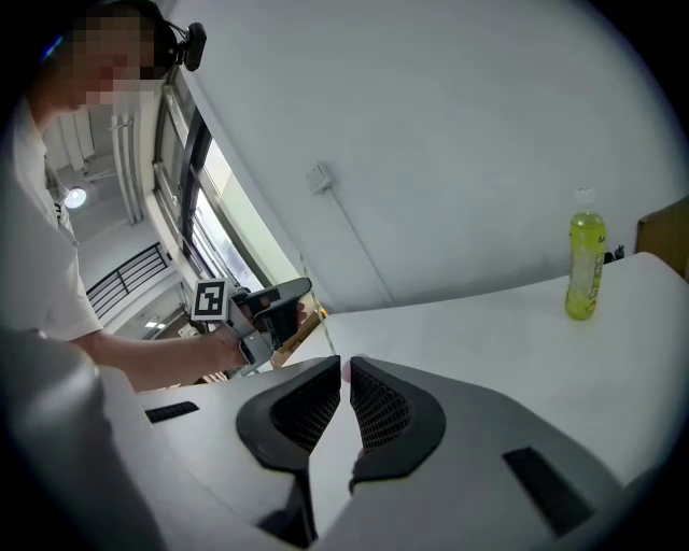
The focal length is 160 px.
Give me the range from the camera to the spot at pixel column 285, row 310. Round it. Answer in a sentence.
In this image, the depth of the spot at pixel column 285, row 310 is roughly 27 centimetres.

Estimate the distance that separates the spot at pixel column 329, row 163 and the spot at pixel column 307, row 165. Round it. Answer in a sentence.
Going straight from the spot at pixel column 329, row 163 to the spot at pixel column 307, row 165 covers 9 centimetres.

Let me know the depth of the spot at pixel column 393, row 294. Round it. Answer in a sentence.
Looking through the camera, the spot at pixel column 393, row 294 is about 63 centimetres away.

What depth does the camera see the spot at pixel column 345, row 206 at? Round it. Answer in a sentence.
From where the picture was taken, the spot at pixel column 345, row 206 is about 52 centimetres away.

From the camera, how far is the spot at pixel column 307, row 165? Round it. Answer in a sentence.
From where the picture was taken, the spot at pixel column 307, row 165 is about 49 centimetres away.

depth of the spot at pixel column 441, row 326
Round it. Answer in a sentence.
Relative to the camera, the spot at pixel column 441, row 326 sits at a depth of 39 centimetres.

